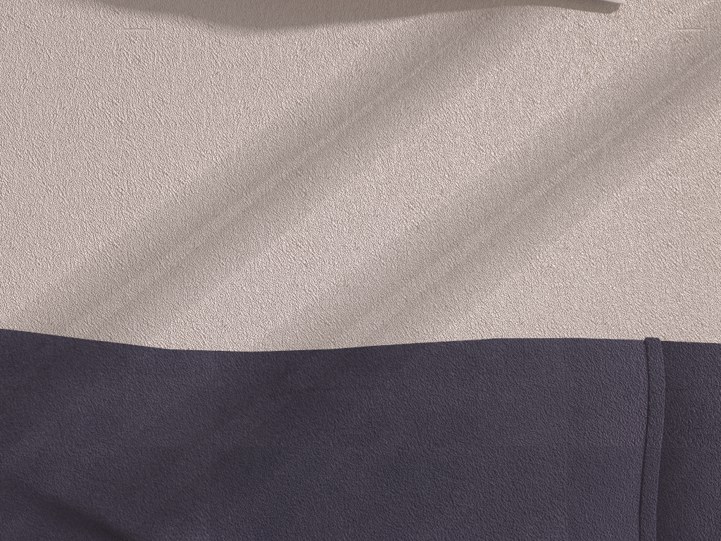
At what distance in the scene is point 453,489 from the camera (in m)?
0.88

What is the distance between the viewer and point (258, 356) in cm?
90

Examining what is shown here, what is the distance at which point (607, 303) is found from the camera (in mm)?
902

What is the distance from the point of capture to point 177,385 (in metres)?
0.89

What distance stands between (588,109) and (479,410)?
46cm

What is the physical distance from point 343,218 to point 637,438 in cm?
52

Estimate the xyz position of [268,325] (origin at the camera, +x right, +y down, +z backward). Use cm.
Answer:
(-13, 8, -90)

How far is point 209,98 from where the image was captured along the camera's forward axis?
2.96 ft

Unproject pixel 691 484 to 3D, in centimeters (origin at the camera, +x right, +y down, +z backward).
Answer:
(47, 30, -88)

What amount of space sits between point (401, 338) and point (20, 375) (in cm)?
54

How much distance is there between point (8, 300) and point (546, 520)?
828 millimetres

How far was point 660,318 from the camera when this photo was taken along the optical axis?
2.96ft

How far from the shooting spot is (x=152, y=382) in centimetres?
89

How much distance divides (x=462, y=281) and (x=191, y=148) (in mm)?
436

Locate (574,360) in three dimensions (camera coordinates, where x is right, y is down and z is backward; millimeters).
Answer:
(306, 128, -891)

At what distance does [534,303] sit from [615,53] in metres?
0.38

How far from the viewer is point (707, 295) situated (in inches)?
35.4

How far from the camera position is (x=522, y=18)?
902mm
